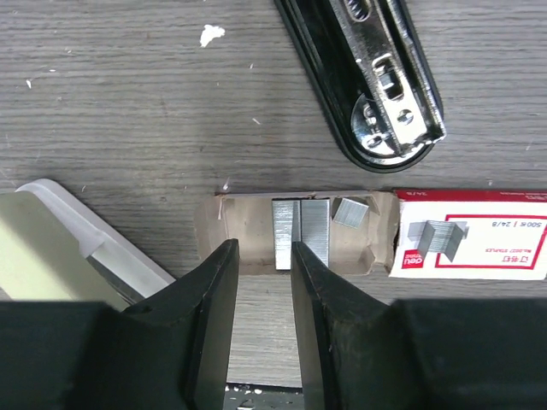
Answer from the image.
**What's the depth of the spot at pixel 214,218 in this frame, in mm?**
156 mm.

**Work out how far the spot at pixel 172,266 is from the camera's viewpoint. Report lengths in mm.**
175 mm.

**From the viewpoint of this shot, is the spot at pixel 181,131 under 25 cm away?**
Yes.

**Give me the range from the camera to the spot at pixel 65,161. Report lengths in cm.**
15.7 cm.

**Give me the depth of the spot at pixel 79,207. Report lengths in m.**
0.158 m.

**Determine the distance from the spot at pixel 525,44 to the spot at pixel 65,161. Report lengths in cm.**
19.8 cm.

